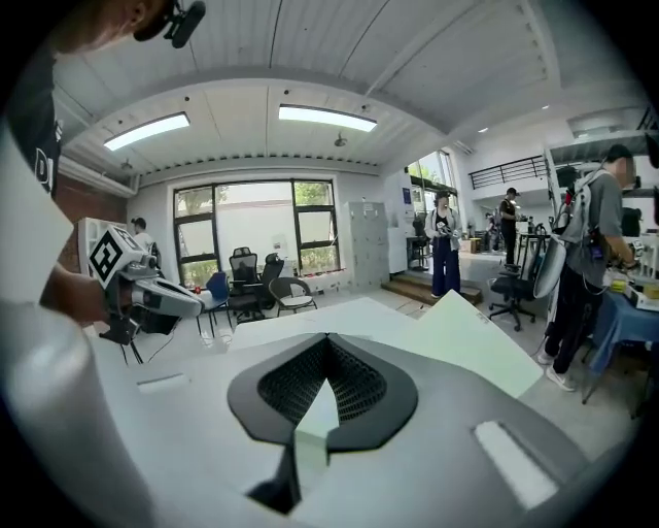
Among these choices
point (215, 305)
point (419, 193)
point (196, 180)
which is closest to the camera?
point (215, 305)

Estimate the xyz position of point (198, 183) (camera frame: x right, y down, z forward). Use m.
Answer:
(-2.667, -1.530, 2.447)

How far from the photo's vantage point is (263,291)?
1.902 m

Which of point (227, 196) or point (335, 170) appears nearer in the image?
point (227, 196)

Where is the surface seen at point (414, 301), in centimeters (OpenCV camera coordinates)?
(140.7, 71.7, 235.3)

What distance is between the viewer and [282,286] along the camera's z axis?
2.024 meters

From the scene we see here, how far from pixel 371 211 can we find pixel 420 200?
2.664m

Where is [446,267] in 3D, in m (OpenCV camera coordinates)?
(1.683, 0.135, 1.944)

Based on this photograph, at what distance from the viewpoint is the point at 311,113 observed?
1.347 meters

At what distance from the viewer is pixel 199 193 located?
8.386 ft

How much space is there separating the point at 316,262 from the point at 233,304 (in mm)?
2072

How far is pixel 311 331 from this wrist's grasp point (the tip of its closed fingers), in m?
0.527

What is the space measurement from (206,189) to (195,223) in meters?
0.742

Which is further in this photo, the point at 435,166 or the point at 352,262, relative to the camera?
the point at 435,166

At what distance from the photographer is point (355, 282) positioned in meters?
3.078

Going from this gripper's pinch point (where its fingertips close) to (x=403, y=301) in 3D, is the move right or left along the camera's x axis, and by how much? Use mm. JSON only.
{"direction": "right", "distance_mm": 1256}

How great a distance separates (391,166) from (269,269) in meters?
3.441

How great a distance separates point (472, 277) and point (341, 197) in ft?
10.005

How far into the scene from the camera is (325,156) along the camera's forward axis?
9.621ft

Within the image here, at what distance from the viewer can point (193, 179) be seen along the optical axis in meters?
2.284

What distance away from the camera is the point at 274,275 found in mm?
2094

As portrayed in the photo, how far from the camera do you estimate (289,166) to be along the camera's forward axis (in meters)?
2.808

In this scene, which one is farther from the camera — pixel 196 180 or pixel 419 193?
pixel 419 193

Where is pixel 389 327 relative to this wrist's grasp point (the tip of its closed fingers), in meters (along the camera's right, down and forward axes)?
(0.235, 0.207, 0.433)

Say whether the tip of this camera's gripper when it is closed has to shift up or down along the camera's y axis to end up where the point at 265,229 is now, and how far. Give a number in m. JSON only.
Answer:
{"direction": "up", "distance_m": 0.654}

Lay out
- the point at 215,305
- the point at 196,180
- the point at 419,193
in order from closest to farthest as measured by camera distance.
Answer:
the point at 215,305, the point at 196,180, the point at 419,193

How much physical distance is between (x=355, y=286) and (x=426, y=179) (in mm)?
4506
